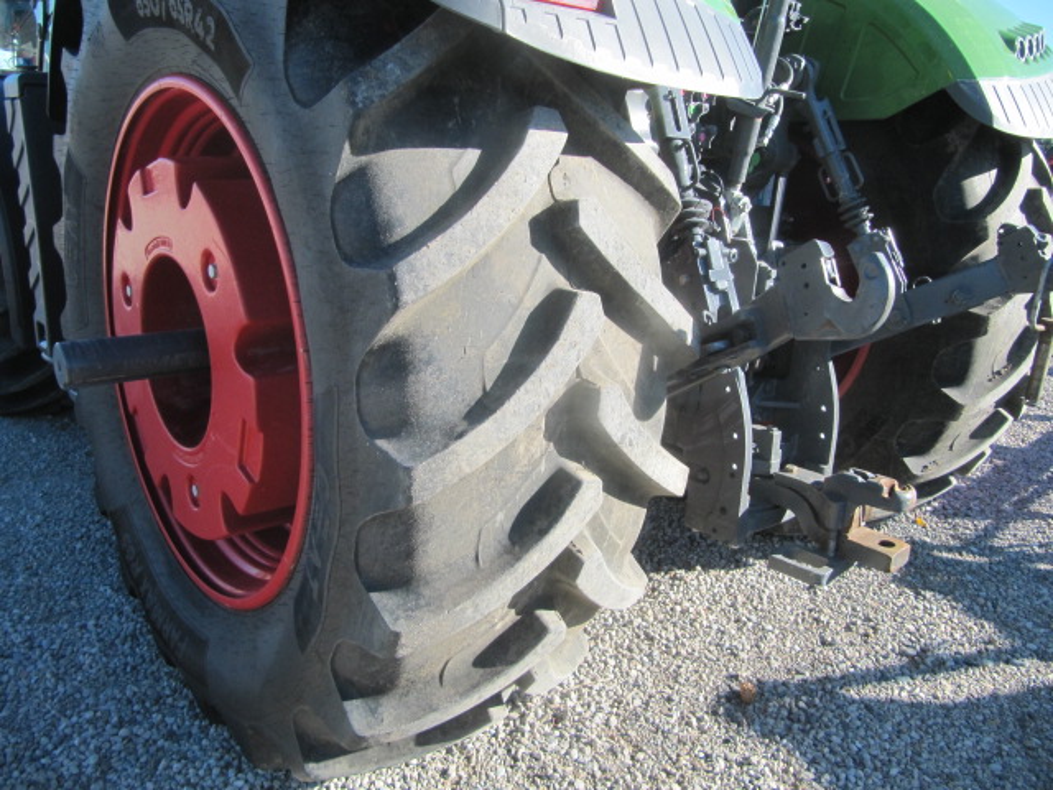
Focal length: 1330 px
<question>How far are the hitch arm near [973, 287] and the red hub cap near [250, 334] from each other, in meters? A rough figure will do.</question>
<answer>About 1.80 m</answer>
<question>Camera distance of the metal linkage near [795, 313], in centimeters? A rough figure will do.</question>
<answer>About 314 cm</answer>
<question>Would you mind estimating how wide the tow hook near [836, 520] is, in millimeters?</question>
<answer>About 300 mm</answer>
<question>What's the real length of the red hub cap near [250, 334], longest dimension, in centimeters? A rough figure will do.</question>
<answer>About 129 cm</answer>
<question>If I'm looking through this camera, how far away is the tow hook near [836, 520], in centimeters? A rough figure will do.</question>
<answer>About 347 cm</answer>
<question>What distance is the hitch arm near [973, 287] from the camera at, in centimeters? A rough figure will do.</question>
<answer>About 336 cm</answer>
